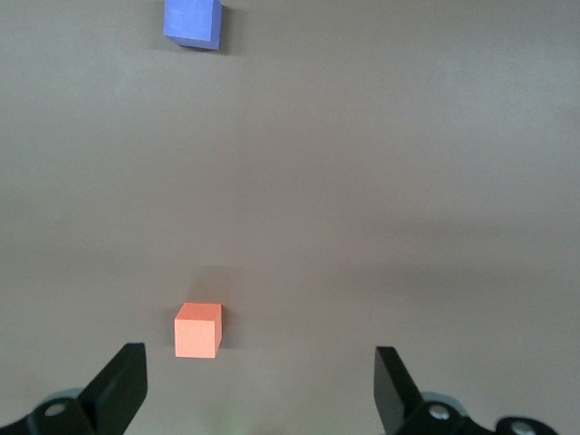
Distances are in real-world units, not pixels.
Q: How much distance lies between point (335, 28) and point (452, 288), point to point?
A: about 0.441 metres
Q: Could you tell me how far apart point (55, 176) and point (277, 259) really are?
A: about 0.362 metres
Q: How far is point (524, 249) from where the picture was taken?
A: about 0.619 metres
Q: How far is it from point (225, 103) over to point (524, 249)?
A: about 0.520 metres
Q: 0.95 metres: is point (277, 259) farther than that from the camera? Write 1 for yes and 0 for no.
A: 0
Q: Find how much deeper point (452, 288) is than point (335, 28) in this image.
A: about 0.093 metres
